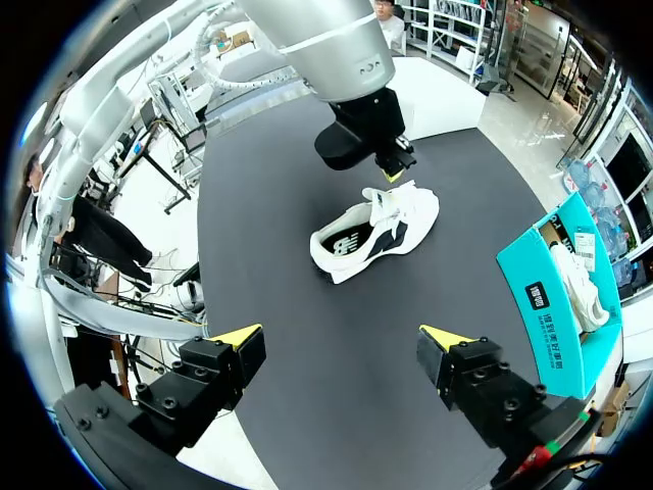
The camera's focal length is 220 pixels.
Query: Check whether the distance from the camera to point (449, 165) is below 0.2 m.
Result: no
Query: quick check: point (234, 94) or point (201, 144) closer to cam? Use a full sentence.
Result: Between point (234, 94) and point (201, 144), the one more in the foreground is point (234, 94).
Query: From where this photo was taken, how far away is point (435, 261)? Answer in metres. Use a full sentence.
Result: The distance between the camera and point (435, 261) comes out to 0.419 m.
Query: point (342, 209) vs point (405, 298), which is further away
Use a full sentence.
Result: As for point (342, 209) and point (405, 298), the farther away is point (342, 209).
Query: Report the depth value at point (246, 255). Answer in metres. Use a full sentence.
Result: From the viewpoint of this photo, point (246, 255) is 0.476 m away.
